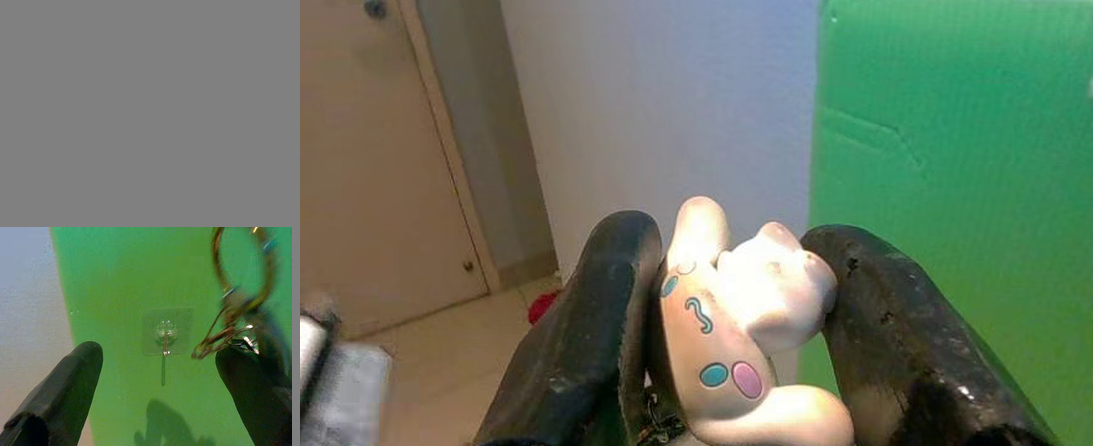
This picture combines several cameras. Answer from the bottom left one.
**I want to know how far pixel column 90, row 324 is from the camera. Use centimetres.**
Approximately 19.4 centimetres.

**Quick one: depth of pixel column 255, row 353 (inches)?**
I'd estimate 3.3 inches.

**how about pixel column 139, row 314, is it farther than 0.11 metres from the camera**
yes

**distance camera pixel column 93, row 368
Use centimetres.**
8.6 centimetres or so.

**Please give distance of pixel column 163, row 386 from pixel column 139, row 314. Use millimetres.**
107 millimetres

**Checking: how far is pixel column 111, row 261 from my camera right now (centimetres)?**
Depth: 16.4 centimetres.

